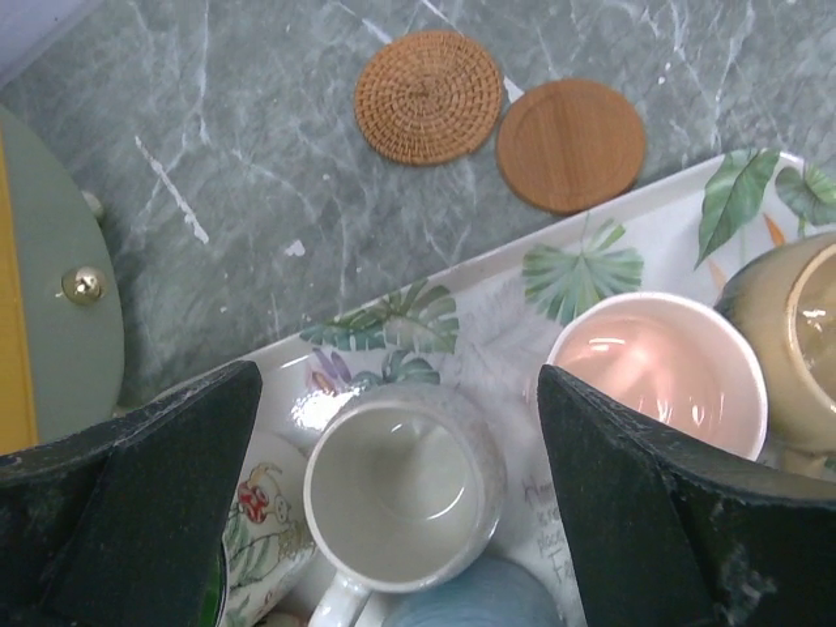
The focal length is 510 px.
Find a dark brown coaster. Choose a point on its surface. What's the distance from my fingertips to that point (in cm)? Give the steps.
Where the fingertips would meet: at (421, 381), depth ≈ 14.9 cm
Dark brown coaster: at (427, 94), depth ≈ 34.0 cm
Forward = object depth − fingertip depth = 34.0 − 14.9 = 19.1 cm
Right of the fingertips ≈ 0.6 cm
Down from the fingertips ≈ -16.7 cm
Distance = √(forward² + right² + down²) = √(19.1² + 0.6² + (-16.7)²) = 25.4 cm
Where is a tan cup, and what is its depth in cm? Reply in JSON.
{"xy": [785, 288], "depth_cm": 20.7}
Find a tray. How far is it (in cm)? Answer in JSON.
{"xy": [474, 327], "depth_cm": 30.9}
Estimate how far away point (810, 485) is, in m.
0.066
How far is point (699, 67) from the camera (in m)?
0.321
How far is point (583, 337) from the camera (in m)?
0.259
